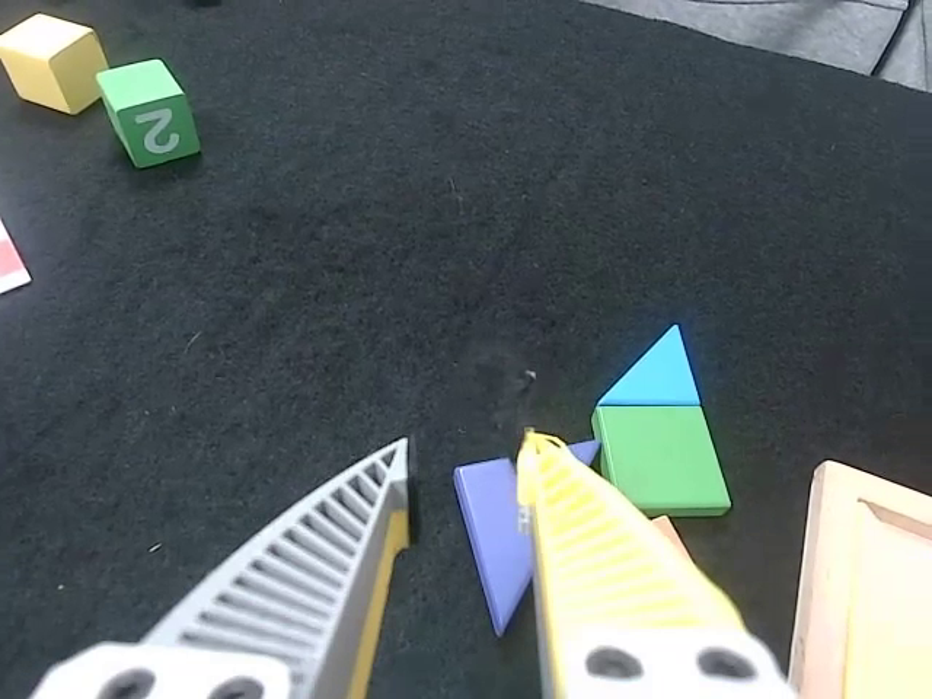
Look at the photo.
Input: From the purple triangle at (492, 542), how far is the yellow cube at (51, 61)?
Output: ~253 mm
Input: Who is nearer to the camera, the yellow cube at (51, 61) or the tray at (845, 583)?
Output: That's the tray.
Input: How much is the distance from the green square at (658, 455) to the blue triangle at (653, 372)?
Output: Best guess: 31 mm.
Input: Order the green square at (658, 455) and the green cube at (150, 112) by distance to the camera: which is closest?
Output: The green square is closer to the camera.
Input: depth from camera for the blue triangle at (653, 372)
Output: Somewhere near 217 mm.
